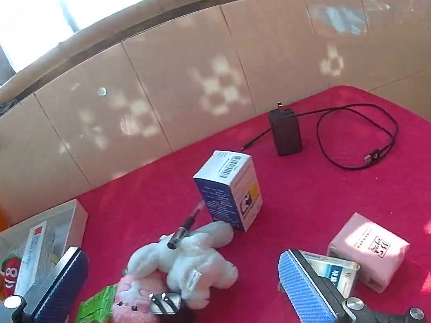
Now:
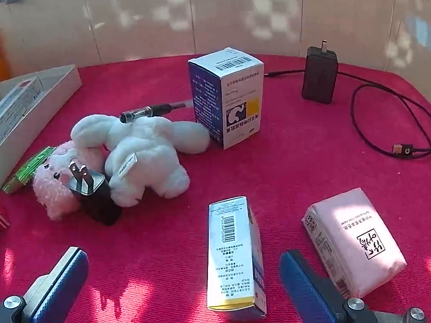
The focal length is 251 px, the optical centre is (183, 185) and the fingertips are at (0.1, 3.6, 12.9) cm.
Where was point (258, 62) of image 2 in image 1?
[246, 157]
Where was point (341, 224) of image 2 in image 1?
[354, 246]
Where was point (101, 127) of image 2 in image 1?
[152, 257]
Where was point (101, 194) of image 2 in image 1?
[182, 307]
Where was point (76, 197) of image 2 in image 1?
[160, 317]
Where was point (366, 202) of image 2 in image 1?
[364, 220]
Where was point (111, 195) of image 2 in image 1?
[188, 304]
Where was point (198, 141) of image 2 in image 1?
[226, 235]
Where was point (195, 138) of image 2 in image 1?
[223, 234]
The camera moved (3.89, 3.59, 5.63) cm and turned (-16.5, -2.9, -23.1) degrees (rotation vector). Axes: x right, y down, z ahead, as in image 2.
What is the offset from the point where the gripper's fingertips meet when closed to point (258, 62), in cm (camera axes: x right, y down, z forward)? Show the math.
Same point in image 1: (246, 157)
Lens distortion: too large to triangulate
Estimated depth ≈ 19.4 cm
Right of the camera ≈ 6.5 cm
Down from the camera ≈ -10.8 cm
Offset = (right, down, depth) - fingertips = (6.5, -10.8, 19.4) - (0.1, 3.6, 12.9) = (6.4, -14.4, 6.5) cm
If I closed now, would that point be between the fingertips? no
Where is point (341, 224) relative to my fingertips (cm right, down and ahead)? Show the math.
Same point in image 1: (354, 246)
Lens distortion: too large to triangulate
Estimated depth ≈ 14.0 cm
Right of the camera ≈ 10.4 cm
Down from the camera ≈ 2.6 cm
Offset = (right, down, depth) - fingertips = (10.4, 2.6, 14.0) - (0.1, 3.6, 12.9) = (10.3, -1.0, 1.1) cm
If I closed now, would that point be between the fingertips? no
